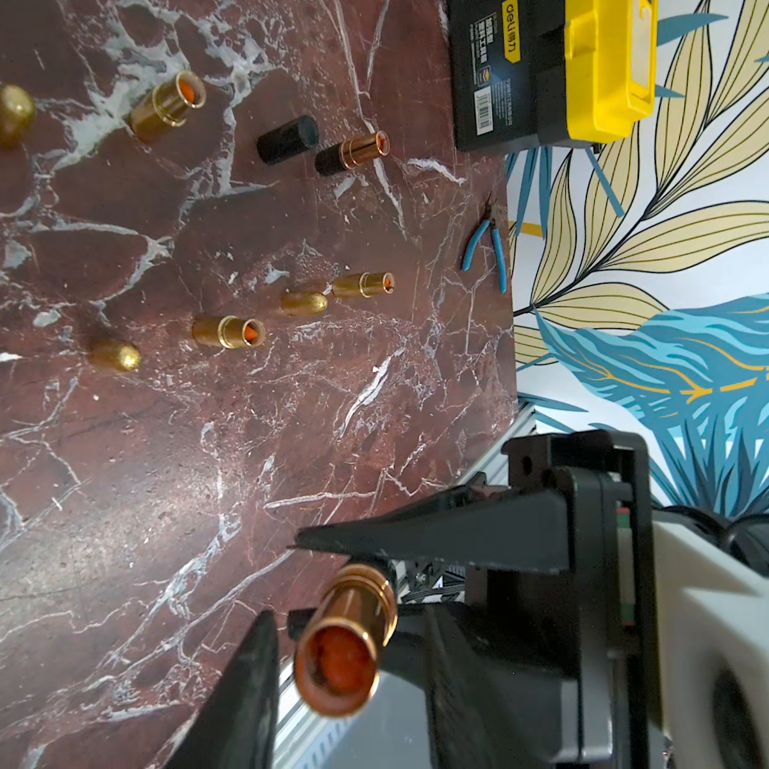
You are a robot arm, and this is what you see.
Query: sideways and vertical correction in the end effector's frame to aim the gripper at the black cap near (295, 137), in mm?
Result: Left 39 millimetres, up 95 millimetres.
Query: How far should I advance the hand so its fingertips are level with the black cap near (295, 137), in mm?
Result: Approx. 272 millimetres.
